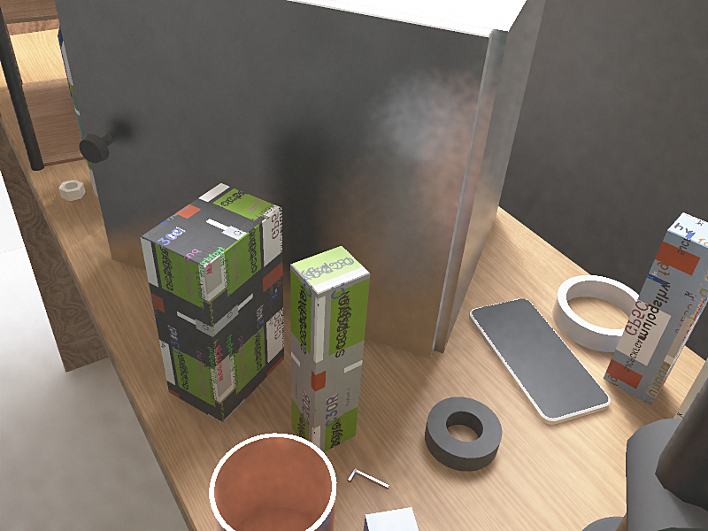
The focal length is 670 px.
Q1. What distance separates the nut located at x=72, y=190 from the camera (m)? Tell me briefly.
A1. Estimated at 0.828 m.

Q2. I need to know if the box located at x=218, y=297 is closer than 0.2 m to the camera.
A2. no

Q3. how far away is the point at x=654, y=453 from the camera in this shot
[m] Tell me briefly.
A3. That's 0.409 m.

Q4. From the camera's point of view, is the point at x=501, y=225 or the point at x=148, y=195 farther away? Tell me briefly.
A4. Farther: the point at x=501, y=225

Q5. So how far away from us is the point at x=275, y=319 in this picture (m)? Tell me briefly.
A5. Close to 0.600 m.

